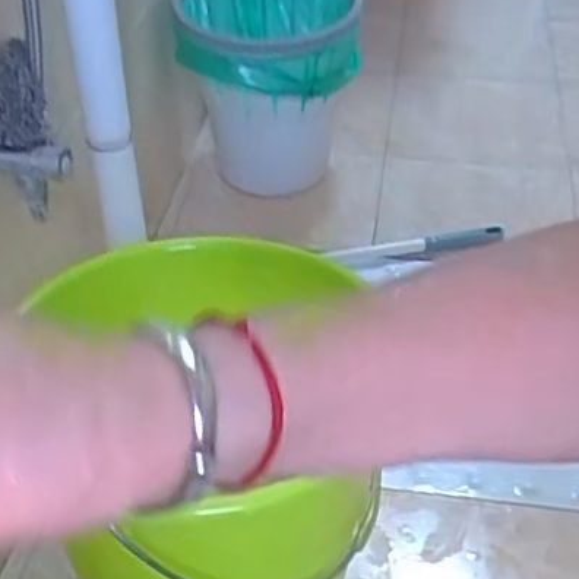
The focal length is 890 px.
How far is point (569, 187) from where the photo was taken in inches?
56.12

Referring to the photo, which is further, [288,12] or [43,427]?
[288,12]

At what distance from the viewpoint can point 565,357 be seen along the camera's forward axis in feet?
0.794

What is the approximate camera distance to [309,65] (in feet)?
3.987

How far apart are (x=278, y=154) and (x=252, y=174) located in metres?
0.061

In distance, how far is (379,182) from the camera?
55.87 inches

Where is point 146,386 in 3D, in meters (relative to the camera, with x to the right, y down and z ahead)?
(-0.030, 0.021, 0.187)

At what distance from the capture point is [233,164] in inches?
53.44

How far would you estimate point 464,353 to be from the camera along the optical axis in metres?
0.229

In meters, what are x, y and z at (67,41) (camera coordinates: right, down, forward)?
(-0.210, -0.234, 0.871)

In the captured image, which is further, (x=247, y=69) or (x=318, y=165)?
(x=318, y=165)

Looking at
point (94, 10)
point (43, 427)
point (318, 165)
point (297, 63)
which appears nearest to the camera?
point (43, 427)

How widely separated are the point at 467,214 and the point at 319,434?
1.255 m

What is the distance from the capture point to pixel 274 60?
3.930ft

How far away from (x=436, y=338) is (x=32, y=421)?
103 mm

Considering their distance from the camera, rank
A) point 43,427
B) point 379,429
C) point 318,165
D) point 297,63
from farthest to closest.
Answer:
point 318,165 → point 297,63 → point 379,429 → point 43,427

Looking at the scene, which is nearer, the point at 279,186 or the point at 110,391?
the point at 110,391

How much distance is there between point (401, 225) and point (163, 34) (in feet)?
1.607

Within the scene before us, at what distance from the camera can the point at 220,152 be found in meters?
1.339

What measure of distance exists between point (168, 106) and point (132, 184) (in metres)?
0.306

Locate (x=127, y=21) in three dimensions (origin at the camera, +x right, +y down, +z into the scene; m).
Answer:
(-0.208, -0.345, 1.185)

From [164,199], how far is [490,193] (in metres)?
0.515

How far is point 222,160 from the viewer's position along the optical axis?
1.353 m
